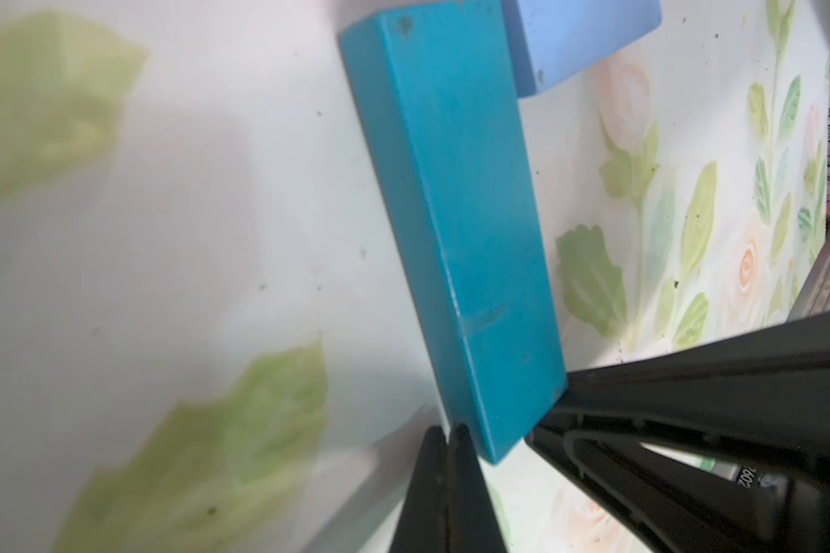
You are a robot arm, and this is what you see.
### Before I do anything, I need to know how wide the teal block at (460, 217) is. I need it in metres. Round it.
around 0.03 m

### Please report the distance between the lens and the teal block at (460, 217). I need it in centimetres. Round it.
around 8 cm

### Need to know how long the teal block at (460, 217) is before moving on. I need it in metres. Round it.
around 0.09 m

